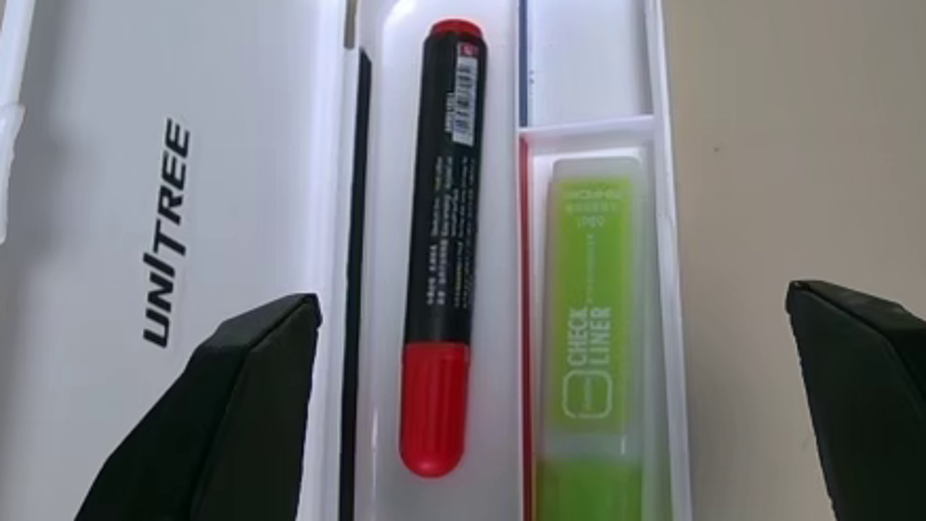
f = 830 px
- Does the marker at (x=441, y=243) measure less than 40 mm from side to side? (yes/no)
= Yes
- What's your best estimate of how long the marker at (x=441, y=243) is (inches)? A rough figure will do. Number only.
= 5
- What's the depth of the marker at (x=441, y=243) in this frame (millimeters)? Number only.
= 218
